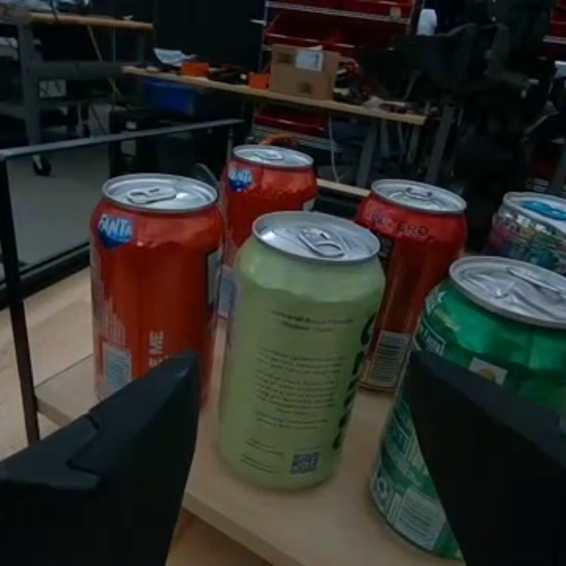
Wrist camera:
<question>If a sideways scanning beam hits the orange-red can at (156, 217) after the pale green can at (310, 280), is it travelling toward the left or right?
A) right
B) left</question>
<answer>B) left</answer>
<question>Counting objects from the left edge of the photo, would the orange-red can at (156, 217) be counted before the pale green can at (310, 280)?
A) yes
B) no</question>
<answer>A) yes</answer>
